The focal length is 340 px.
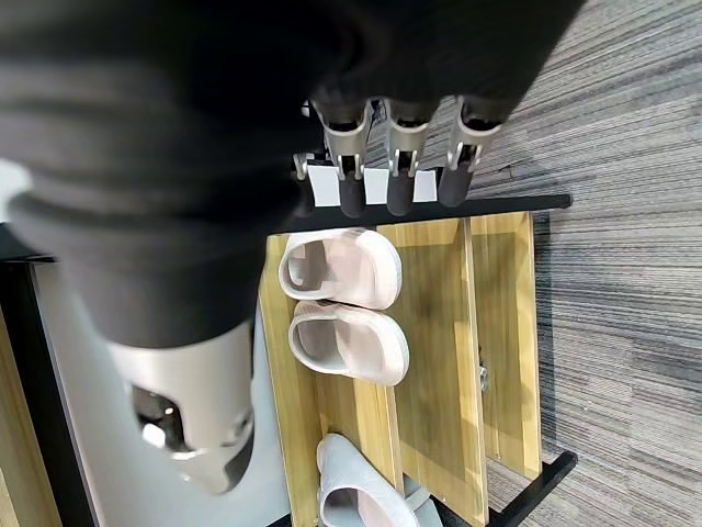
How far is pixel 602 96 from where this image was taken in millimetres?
559

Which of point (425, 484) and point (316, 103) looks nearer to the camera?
point (316, 103)

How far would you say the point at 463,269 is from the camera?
51.2 cm

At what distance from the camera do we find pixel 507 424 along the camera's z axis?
681 mm

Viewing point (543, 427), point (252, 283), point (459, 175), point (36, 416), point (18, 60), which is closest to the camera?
point (18, 60)

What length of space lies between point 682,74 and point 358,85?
0.69 metres

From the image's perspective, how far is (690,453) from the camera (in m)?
0.53

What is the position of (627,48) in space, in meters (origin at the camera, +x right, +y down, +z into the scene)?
(0.449, -0.358, 0.521)

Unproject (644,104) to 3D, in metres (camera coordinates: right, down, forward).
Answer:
(0.468, -0.268, 0.517)

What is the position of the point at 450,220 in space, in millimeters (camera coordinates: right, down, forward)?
(169, -90, 511)

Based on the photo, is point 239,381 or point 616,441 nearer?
point 239,381

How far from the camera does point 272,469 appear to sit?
23.63 inches

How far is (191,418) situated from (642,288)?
2.367ft

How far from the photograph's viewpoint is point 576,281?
636 millimetres

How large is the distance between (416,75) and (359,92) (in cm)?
1.2

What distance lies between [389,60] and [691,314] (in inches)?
27.50

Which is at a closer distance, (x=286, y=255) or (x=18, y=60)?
(x=18, y=60)

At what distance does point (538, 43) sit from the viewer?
0.06 m

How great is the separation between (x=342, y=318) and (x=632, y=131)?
1.799ft

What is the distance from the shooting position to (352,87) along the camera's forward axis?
6.8 centimetres

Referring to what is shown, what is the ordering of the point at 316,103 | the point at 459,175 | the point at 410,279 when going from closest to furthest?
the point at 316,103, the point at 459,175, the point at 410,279

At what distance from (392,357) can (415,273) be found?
24.2cm

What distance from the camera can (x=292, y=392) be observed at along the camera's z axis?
59.1 centimetres
